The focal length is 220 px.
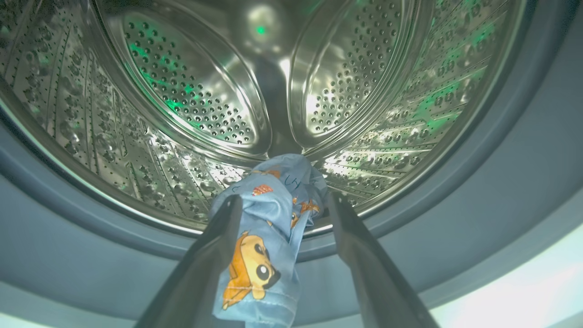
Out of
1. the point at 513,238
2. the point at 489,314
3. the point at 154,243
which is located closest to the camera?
the point at 513,238

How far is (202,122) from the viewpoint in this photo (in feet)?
1.39

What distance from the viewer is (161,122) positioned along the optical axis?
0.38 m

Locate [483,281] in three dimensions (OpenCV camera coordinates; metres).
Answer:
(0.098, 0.054, 0.112)

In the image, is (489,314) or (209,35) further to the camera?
(209,35)

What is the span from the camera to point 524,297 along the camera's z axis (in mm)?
131

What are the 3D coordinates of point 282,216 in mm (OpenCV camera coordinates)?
(-8, 30, 168)

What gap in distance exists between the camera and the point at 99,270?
13.8 centimetres

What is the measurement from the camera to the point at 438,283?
0.408 ft

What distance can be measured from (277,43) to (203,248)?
1.174ft

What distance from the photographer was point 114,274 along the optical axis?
0.468 ft

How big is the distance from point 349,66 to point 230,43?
20.0cm

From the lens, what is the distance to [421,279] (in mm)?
132

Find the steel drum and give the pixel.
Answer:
(191, 82)

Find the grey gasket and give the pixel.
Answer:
(478, 182)

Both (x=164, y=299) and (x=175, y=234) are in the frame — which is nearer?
(x=164, y=299)

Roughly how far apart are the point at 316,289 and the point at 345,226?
98 mm

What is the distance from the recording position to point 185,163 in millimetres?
385

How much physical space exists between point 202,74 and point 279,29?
0.485ft
